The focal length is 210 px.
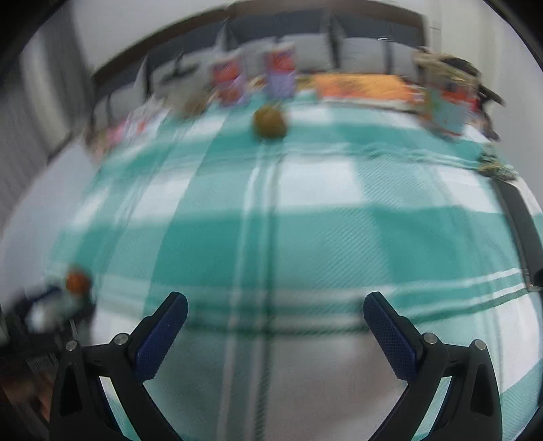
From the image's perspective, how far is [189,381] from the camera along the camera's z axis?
0.094 metres

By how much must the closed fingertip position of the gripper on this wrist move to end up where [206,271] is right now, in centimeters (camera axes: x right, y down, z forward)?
(-4.9, -0.9, 1.1)

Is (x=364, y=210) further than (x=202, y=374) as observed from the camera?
Yes

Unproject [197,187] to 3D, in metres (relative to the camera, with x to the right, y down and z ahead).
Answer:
(-0.080, -0.047, 0.203)

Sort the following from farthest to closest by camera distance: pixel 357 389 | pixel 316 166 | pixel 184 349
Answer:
pixel 316 166 > pixel 184 349 > pixel 357 389

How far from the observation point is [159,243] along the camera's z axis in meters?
0.164

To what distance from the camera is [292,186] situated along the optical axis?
7.16 inches

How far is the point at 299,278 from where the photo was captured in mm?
129

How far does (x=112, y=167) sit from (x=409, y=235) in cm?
48.0

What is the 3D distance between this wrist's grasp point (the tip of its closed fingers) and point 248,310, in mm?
22

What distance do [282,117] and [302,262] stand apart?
18.6 centimetres

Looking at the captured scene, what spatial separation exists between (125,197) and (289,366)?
0.877ft

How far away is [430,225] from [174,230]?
217mm

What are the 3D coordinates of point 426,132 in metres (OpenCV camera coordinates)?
(0.234, -0.156, 0.232)

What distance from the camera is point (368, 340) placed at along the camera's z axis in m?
0.098

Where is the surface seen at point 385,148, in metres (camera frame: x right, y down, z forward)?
(0.128, -0.099, 0.205)

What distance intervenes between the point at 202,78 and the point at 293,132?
0.904ft

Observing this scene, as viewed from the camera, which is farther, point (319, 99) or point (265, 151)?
point (319, 99)

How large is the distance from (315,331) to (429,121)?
0.349 metres

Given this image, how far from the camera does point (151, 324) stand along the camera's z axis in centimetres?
7.3

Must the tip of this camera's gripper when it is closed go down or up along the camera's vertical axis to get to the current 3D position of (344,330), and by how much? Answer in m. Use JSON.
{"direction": "down", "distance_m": 0.018}

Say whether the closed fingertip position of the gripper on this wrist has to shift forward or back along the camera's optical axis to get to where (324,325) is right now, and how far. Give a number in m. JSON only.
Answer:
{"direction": "back", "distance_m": 0.021}

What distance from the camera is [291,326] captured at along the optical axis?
4.37 inches

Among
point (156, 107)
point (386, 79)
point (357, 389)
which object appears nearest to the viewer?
point (357, 389)

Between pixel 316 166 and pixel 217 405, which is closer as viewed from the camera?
pixel 217 405

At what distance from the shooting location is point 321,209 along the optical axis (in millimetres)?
160

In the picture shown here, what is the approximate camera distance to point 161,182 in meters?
0.223
